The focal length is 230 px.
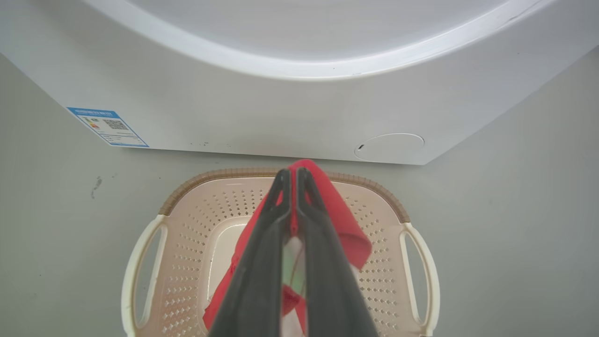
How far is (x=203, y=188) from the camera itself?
0.28 metres

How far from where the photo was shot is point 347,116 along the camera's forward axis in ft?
1.03

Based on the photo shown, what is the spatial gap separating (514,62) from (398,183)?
0.940 feet

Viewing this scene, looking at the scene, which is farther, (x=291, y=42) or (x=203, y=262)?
(x=203, y=262)

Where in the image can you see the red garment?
(344, 224)

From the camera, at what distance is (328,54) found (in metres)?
0.24

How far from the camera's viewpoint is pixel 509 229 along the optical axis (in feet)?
1.49

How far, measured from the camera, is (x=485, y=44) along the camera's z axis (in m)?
0.21

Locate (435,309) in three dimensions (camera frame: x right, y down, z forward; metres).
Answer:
(0.137, 0.146, 0.224)

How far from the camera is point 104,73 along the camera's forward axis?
0.25 m

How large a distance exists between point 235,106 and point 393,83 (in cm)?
19.5

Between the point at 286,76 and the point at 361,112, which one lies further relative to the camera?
the point at 361,112

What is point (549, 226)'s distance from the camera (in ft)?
1.52

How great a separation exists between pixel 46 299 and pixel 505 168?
91.1cm

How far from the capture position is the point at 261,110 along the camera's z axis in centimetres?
30.6

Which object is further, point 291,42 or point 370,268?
point 370,268

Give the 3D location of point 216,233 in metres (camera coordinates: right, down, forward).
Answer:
(-0.134, 0.116, 0.378)

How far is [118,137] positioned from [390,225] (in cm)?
44.7
